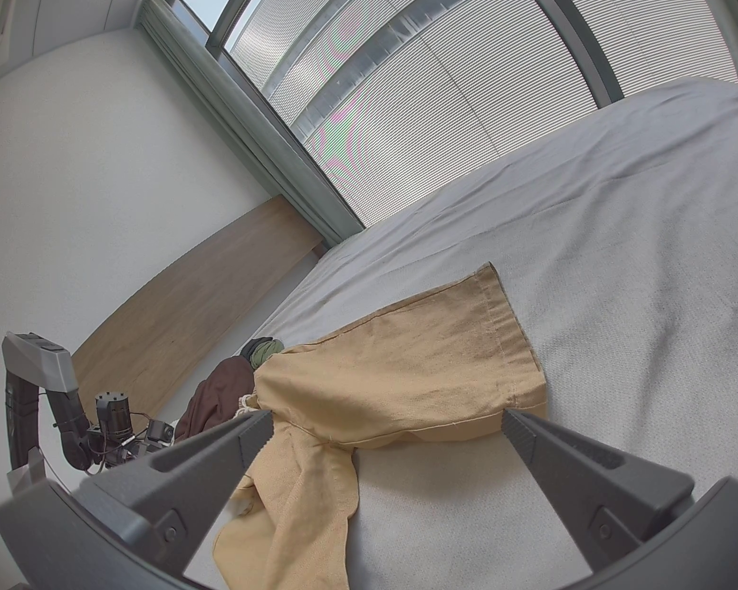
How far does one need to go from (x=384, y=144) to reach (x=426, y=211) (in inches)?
23.50

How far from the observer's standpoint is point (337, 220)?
1.38 meters

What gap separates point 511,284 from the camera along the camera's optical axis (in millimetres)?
254

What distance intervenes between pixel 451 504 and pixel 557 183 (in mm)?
500

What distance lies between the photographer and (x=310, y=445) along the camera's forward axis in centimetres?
22.1

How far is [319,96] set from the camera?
1.07 m

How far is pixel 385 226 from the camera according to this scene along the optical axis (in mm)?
1025

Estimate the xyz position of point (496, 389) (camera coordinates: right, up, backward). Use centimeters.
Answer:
(8.5, -6.4, -14.7)

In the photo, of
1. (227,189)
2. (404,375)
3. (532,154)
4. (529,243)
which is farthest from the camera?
(227,189)

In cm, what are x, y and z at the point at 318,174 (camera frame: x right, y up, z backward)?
(-29.5, 68.3, -130.9)

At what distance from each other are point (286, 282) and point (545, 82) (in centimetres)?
155.0

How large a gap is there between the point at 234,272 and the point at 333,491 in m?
1.14

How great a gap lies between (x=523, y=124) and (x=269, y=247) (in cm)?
136.7

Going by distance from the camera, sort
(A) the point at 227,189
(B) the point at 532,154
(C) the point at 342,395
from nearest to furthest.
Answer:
(C) the point at 342,395 → (B) the point at 532,154 → (A) the point at 227,189

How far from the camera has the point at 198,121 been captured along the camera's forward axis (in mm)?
1181

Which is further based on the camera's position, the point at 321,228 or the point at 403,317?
the point at 321,228

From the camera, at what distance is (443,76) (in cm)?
80.8

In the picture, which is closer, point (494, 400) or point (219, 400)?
point (494, 400)

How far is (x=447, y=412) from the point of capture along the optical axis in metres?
0.14

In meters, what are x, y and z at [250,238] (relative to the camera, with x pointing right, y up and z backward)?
(-0.622, 0.292, -1.209)

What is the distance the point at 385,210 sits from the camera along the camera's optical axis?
52.96 inches

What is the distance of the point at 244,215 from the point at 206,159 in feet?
1.51

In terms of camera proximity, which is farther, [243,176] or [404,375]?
[243,176]
